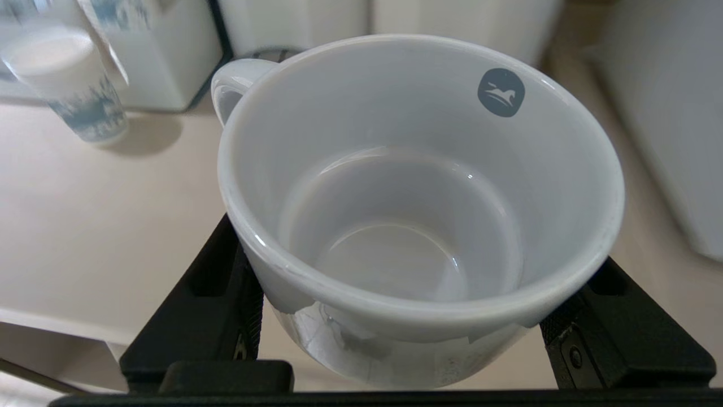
**Of the squat white ceramic mug at pixel [420, 176] and the cup at pixel [51, 57], which is a longer way from the camera? Use a full sentence.**
Ranking the squat white ceramic mug at pixel [420, 176] and the cup at pixel [51, 57] by depth, the farther comes out as the cup.

**Hey, how wide's the cup at pixel [51, 57] in centimetres? Roughly is fine. Use a full sentence.**
The true width of the cup at pixel [51, 57] is 7 cm.

